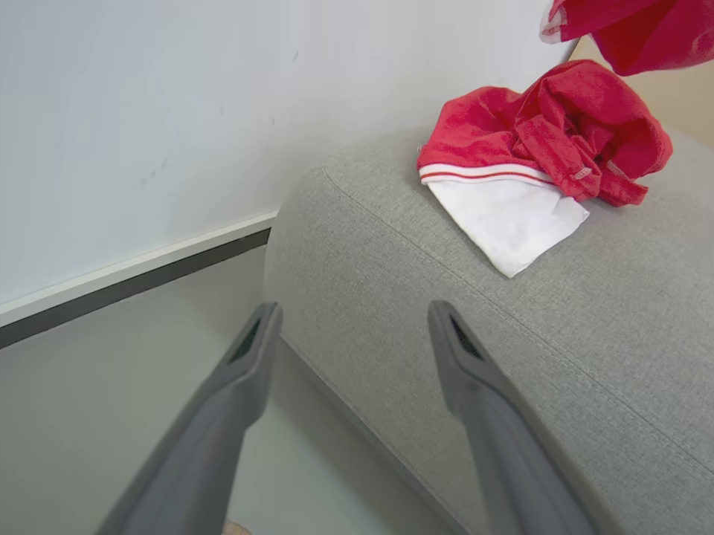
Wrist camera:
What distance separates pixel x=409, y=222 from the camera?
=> 33.1 cm.
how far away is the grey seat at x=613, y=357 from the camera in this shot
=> 26.6 cm.
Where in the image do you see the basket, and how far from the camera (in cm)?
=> No basket in this image.
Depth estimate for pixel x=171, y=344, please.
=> 53.7 cm.
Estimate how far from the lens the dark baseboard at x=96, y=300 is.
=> 53.1 cm.
